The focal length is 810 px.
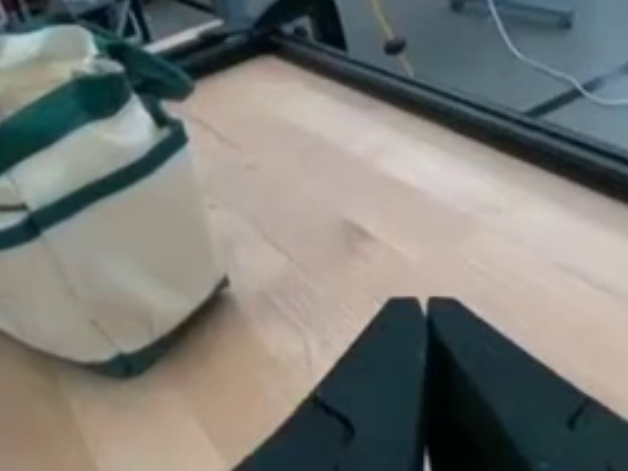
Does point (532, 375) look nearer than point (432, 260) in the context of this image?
Yes

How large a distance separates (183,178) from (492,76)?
2.597 metres

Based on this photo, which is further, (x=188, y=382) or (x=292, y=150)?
(x=292, y=150)

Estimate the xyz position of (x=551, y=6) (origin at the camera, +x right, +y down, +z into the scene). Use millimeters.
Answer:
(993, -956, 3269)

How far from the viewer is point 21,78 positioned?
18.78 inches

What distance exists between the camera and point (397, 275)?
0.430 meters

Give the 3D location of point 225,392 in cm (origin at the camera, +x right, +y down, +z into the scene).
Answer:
(-4.1, 7.3, 38.4)

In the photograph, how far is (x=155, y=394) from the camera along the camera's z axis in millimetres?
394

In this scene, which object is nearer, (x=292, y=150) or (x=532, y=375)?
(x=532, y=375)

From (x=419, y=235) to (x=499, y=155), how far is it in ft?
0.319

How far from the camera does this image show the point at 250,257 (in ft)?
1.586

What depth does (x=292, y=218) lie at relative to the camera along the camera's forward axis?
509mm

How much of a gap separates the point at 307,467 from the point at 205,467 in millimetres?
299

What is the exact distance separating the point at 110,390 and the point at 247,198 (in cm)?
18.3

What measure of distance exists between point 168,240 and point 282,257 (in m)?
0.100

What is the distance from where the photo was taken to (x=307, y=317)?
1.376ft

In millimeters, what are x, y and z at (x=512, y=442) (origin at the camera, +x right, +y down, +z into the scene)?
(16, 17, 66)

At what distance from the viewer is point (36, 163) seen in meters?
0.347

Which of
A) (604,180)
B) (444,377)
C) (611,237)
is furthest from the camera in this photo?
(604,180)

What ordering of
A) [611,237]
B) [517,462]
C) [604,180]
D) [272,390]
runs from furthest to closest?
1. [604,180]
2. [611,237]
3. [272,390]
4. [517,462]

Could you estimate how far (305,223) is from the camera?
503mm

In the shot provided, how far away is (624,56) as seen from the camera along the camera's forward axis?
2.706 meters

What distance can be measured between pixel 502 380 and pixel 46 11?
241.7cm
